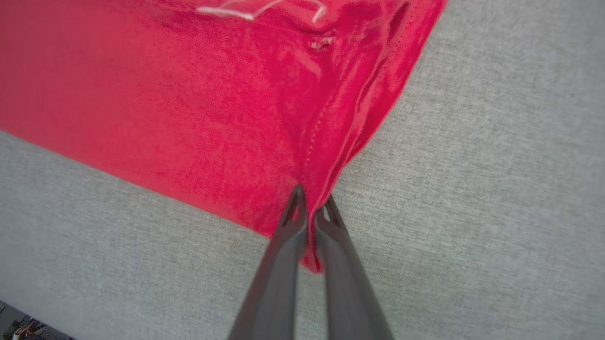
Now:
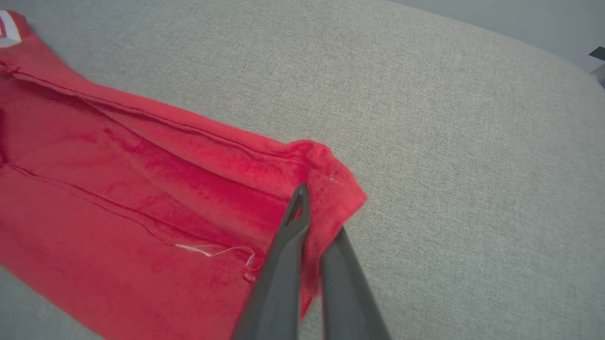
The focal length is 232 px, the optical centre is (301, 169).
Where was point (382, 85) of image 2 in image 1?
out of view
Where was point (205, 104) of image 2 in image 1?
out of view
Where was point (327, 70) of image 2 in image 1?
out of view
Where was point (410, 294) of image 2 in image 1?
[526, 228]
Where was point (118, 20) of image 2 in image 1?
out of view
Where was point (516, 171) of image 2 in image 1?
out of view
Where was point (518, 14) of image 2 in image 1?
out of view
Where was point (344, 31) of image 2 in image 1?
out of view
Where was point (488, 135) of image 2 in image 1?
out of view
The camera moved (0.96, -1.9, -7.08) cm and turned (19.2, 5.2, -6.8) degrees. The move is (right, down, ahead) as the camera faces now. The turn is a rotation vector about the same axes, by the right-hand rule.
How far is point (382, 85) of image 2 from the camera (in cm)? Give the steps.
In image 1: out of view, so can't triangulate
Estimated depth ~ 22.5 cm
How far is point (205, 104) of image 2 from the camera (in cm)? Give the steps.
In image 1: out of view, so can't triangulate
Estimated depth ~ 20.9 cm
